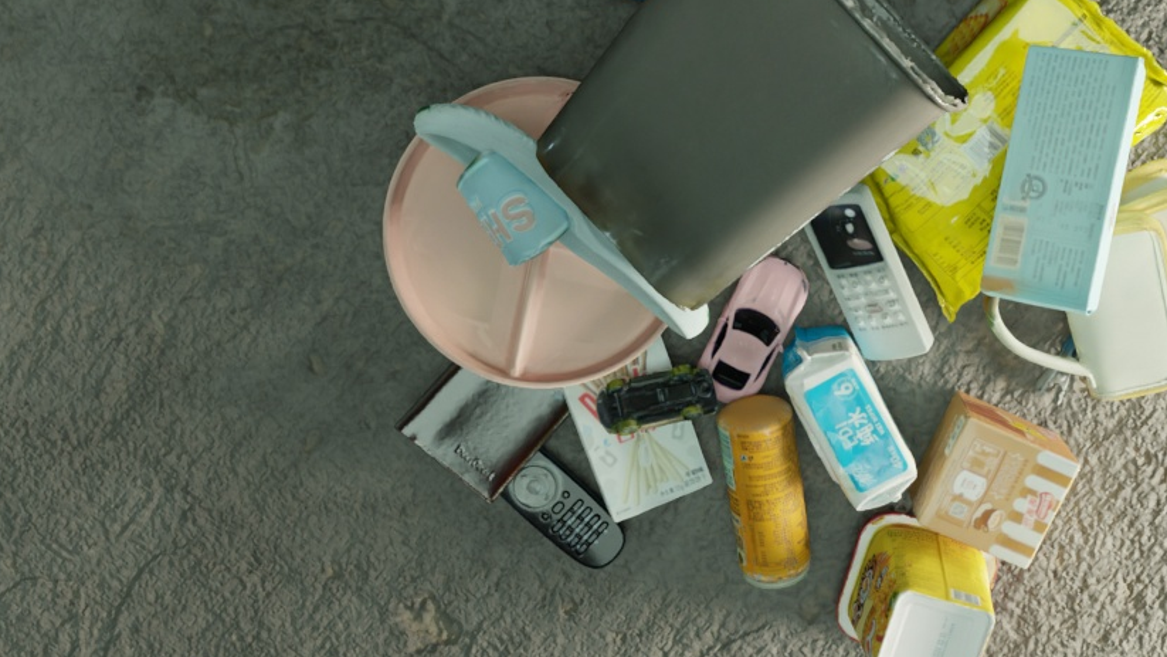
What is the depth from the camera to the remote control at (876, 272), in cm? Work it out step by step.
Edges: (839, 198), (908, 358)
Actual size parallel to the image plane ≈ 13.1 cm
Apparent size = √((908 - 839)² + (358 - 198)²) = 174 px
Focal length ≈ 1300 px
Distance from the camera = focal length × actual size / apparent size = 1300 × 13.1 / 174 = 97.9 cm
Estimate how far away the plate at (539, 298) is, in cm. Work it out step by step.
Edges: (461, 95), (568, 386)
Actual size parallel to the image plane ≈ 23.0 cm
Apparent size = √((568 - 461)² + (386 - 95)²) = 310 px
Distance from the camera = focal length × actual size / apparent size = 1300 × 23.0 / 310 = 96.5 cm
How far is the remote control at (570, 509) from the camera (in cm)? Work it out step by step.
Edges: (518, 469), (617, 557)
Actual size parallel to the image plane ≈ 10.5 cm
Apparent size = √((617 - 518)² + (557 - 469)²) = 132 px
Distance from the camera = focal length × actual size / apparent size = 1300 × 10.5 / 132 = 103.4 cm
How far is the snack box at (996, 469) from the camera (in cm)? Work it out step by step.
Edges: (926, 452), (1057, 512)
Actual size parallel to the image plane ≈ 11.2 cm
Apparent size = √((1057 - 926)² + (512 - 452)²) = 144 px
Distance from the camera = focal length × actual size / apparent size = 1300 × 11.2 / 144 = 101.1 cm
